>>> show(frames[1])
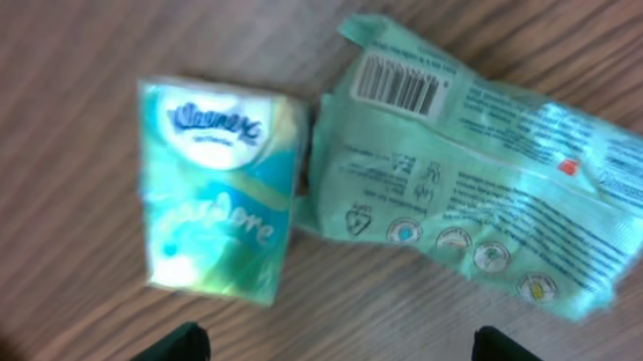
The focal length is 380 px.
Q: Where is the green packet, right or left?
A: Right.
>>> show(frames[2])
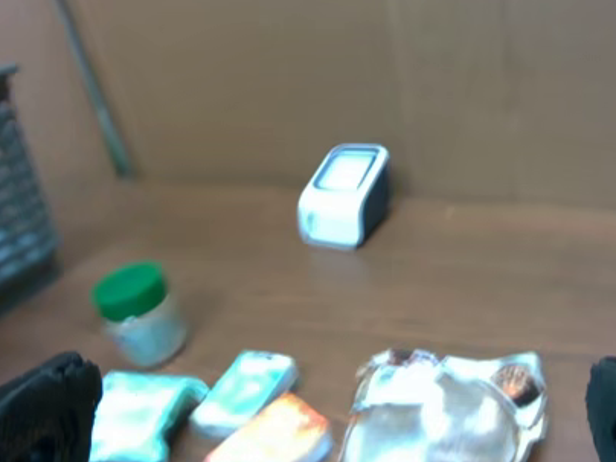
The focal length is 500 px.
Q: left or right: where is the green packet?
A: Left.
